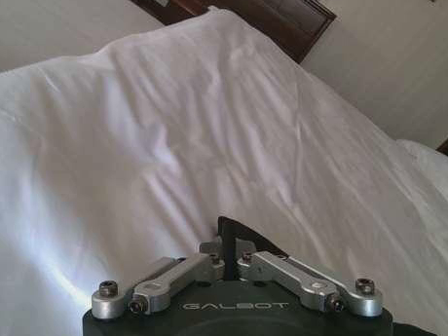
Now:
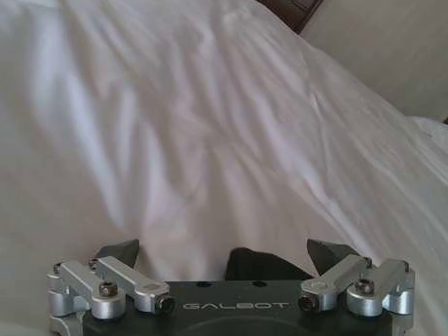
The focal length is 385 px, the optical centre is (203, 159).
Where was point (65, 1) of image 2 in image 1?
[117, 60]
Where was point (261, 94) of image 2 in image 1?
[253, 126]
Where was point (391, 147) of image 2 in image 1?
[362, 168]
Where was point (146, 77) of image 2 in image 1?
[171, 117]
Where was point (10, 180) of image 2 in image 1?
[106, 182]
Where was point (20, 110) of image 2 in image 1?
[105, 143]
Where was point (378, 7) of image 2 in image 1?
[381, 33]
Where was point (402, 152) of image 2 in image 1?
[373, 172]
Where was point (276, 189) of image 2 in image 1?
[254, 195]
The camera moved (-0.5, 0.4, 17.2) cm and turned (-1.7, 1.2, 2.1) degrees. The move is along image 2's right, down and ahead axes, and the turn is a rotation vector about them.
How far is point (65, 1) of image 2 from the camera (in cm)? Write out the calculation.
Same point in image 1: (117, 60)
Lens distortion: small
Corrected for the turn = (117, 60) rotated by (1.7, -1.2, -2.1) degrees = (104, 51)
Shift in y = 51 - 1 = 50 px
Pixels from centre = 51 - 159 = -108 px
Depth = (focal length * move down - pixels from centre * move ahead) / shift = (385 * 0.4 - (-108) * 17.2) / 50 = (154 - (-1857.6)) / 50 = 2011.6 / 50 = 40.2 cm
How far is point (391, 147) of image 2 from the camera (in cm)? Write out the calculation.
Same point in image 1: (362, 168)
Lens distortion: small
Corrected for the turn = (362, 168) rotated by (1.7, -1.2, -2.1) degrees = (353, 151)
Shift in x = 353 - 391 = -38 px
Pixels from centre = 353 - 203 = 150 px
Depth = (focal length * move right - pixels from centre * move ahead) / shift = (385 * (-0.5) - 150 * 17.2) / (-38) = (-192.5 - 2580) / (-38) = -2772.5 / (-38) = 73.0 cm
